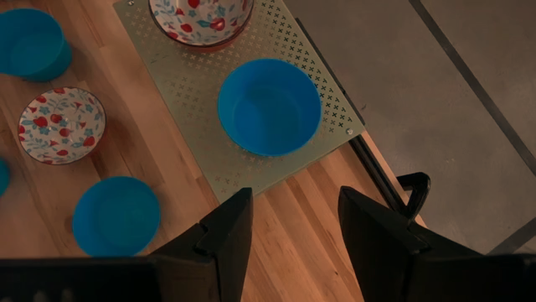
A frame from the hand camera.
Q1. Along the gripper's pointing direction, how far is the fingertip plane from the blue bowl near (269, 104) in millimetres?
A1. around 261 mm

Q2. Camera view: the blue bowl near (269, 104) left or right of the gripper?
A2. left

